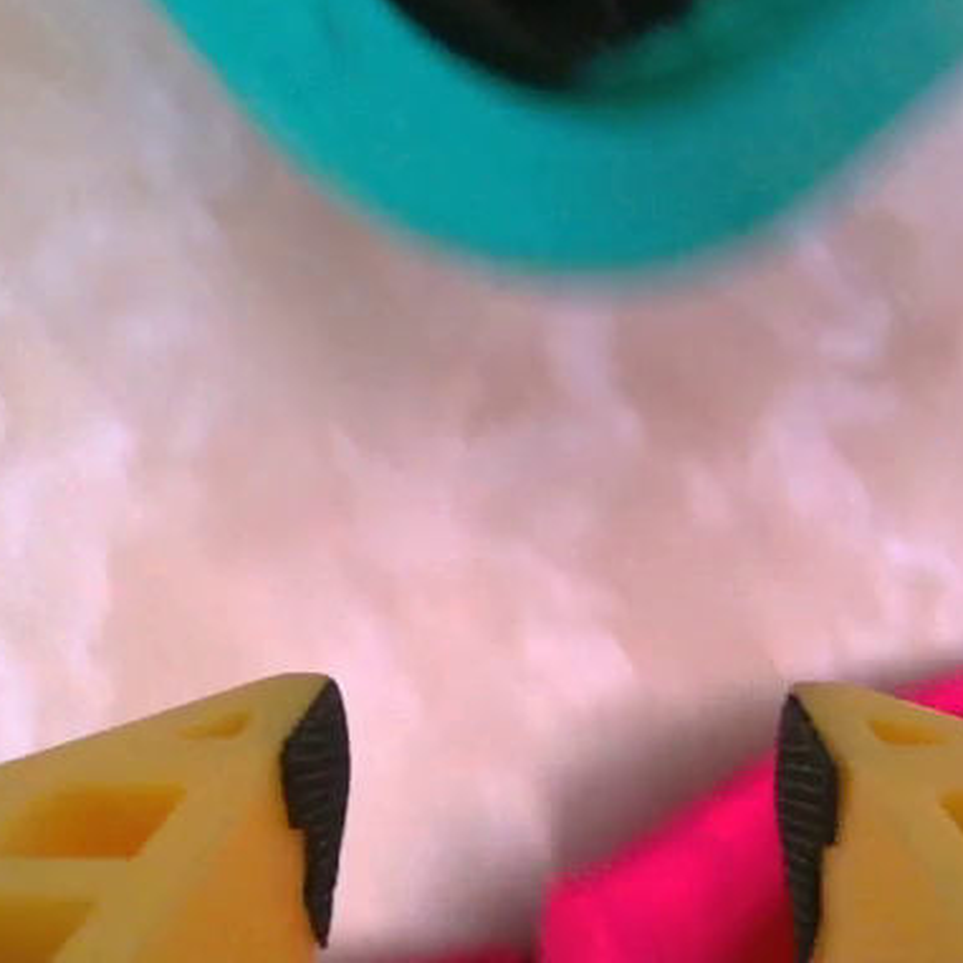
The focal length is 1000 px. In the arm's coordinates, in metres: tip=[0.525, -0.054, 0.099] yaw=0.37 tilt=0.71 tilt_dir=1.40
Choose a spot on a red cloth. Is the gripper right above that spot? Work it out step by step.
Red cloth: pixel (698, 893)
Where the gripper would land: (363, 627)
Offset right in the picture ≈ 0.054 m
Offset up in the picture ≈ -0.043 m
Picture right, in the arm's axes = (cos(yaw), sin(yaw)) = (cos(0.37), sin(0.37)) = (0.932, 0.362)
Picture up, in the arm's axes = (-sin(yaw), cos(yaw)) = (-0.362, 0.932)
Move = offset right * picture right + offset up * picture up = 0.054 * (0.932, 0.362) + (-0.043) * (-0.362, 0.932) = (0.066, -0.021) m
Target = tip + move = (0.525, -0.054) + (0.066, -0.021) = (0.591, -0.075) m
Length of the move = sqrt(0.066^2 + (-0.021)^2) = 0.069 m
Lined up (within 0.02 m)? 0.069 >= 0.02, so no
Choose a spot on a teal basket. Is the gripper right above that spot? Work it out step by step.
Teal basket: pixel (731, 115)
Where the gripper would land: (363, 627)
Offset right in the picture ≈ 0.004 m
Offset up in the picture ≈ 0.053 m
Picture right, in the arm's axes = (cos(yaw), sin(yaw)) = (cos(0.37), sin(0.37)) = (0.932, 0.362)
Picture up, in the arm's axes = (-sin(yaw), cos(yaw)) = (-0.362, 0.932)
Move = offset right * picture right + offset up * picture up = 0.004 * (0.932, 0.362) + 0.053 * (-0.362, 0.932) = (-0.015, 0.051) m
Target = tip + move = (0.525, -0.054) + (-0.015, 0.051) = (0.510, -0.003) m
Length of the move = sqrt((-0.015)^2 + 0.051^2) = 0.053 m
Lined up (within 0.02 m)? 0.053 >= 0.02, so no
